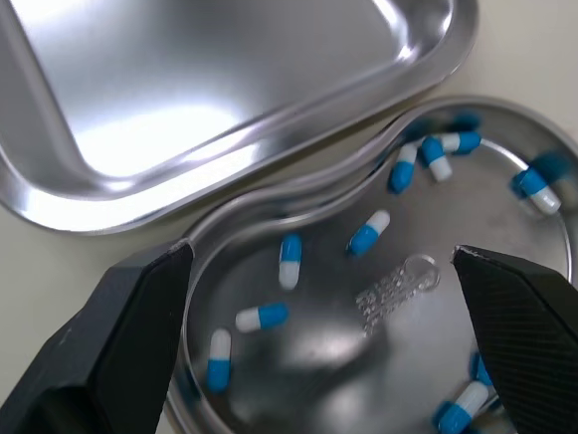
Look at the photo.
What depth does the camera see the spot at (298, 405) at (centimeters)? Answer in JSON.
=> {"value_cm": 13.6}
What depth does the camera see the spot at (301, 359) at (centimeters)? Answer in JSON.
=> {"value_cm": 14.1}
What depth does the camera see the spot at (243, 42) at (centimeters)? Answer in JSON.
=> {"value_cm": 18.2}
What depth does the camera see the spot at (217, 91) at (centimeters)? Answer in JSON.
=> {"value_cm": 17.3}
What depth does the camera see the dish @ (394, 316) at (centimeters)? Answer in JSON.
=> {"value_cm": 14.8}
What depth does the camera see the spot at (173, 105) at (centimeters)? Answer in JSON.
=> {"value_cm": 17.0}
